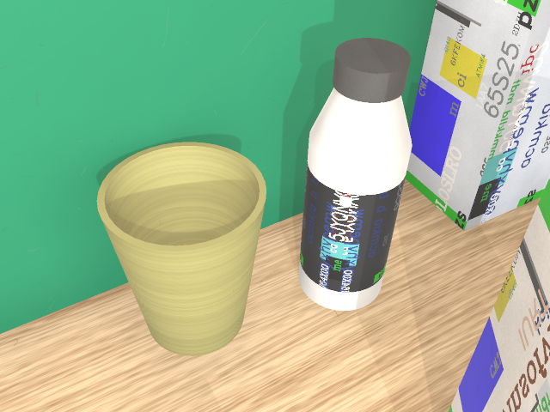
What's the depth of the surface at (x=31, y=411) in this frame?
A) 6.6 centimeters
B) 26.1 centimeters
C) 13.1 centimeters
B) 26.1 centimeters

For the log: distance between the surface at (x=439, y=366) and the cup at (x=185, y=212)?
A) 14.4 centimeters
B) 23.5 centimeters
A) 14.4 centimeters

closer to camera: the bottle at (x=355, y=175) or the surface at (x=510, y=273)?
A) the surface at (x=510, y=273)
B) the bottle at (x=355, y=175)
A) the surface at (x=510, y=273)

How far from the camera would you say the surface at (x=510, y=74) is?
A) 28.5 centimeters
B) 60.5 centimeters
A) 28.5 centimeters

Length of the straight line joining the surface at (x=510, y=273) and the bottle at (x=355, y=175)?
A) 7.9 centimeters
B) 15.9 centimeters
A) 7.9 centimeters

